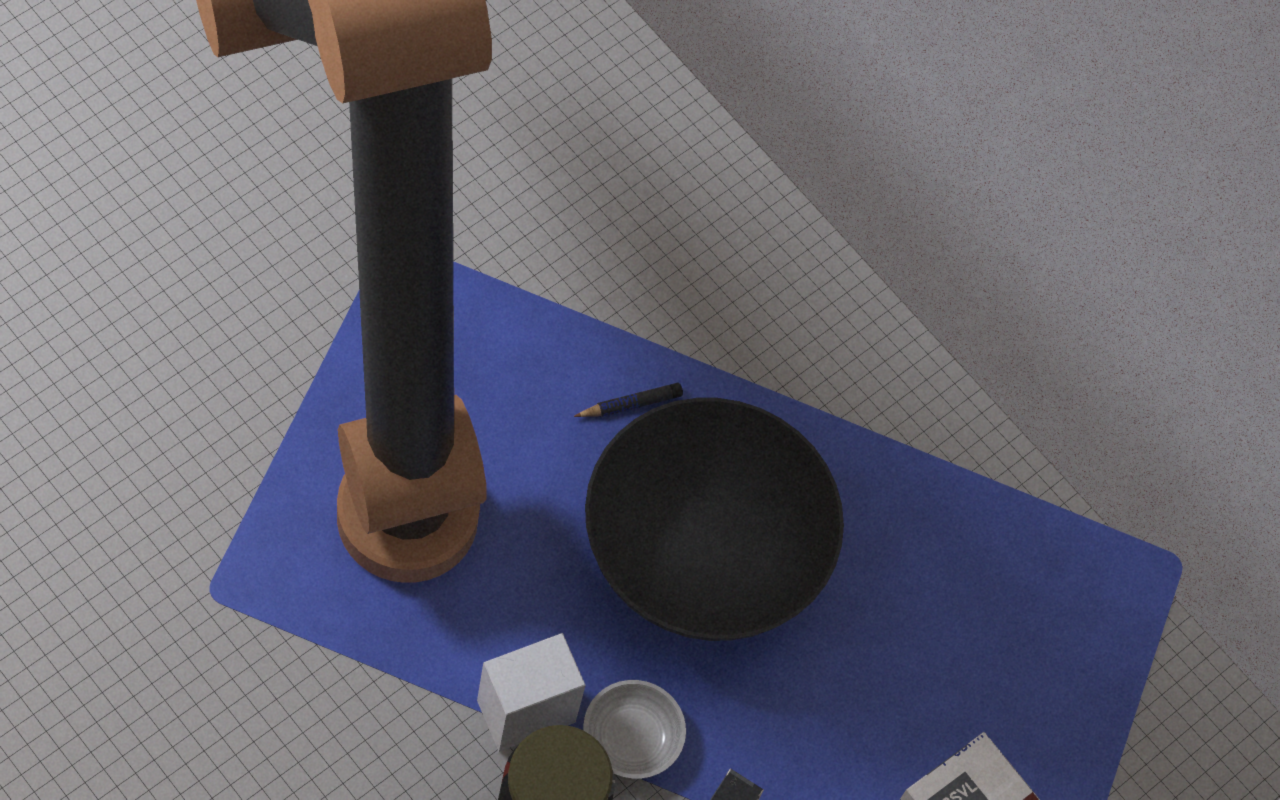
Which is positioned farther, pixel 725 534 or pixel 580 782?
pixel 725 534

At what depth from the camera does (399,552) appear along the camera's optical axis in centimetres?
205.4

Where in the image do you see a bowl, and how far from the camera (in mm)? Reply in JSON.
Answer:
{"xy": [714, 519], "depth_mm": 2128}

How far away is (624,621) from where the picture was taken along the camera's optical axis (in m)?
2.088

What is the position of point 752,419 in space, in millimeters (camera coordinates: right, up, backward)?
(87, -15, -2104)

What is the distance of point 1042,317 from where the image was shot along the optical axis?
303.3cm

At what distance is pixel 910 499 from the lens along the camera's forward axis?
2.158 meters

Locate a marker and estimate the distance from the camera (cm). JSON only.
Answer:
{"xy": [633, 401], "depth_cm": 215.5}

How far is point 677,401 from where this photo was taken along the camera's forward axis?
2.090 m

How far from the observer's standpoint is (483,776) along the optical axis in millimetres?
2025

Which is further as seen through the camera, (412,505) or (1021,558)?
(1021,558)

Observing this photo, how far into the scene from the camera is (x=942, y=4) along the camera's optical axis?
3196 mm

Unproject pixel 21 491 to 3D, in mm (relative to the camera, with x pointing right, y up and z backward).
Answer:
(-472, -70, -2081)

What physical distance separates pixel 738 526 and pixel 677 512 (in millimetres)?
49

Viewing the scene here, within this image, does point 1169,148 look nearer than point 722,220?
No

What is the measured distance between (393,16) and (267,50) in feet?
2.375

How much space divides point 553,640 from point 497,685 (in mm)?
54

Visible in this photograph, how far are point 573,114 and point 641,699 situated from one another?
20.36 inches

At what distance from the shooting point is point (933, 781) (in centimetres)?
186.5
